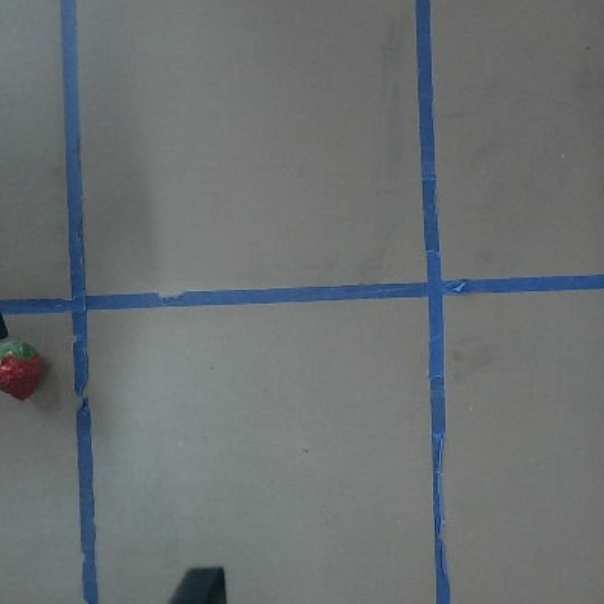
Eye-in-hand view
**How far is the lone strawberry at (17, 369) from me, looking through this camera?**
The depth is 45.4 cm.

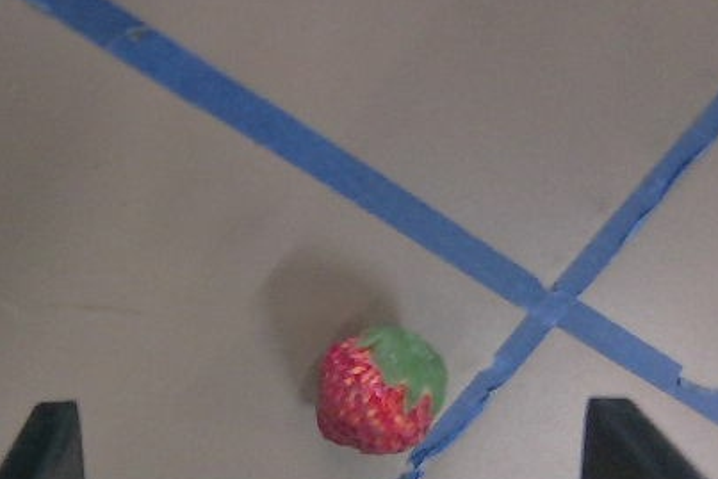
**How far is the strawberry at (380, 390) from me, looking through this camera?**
The depth is 20.6 cm.

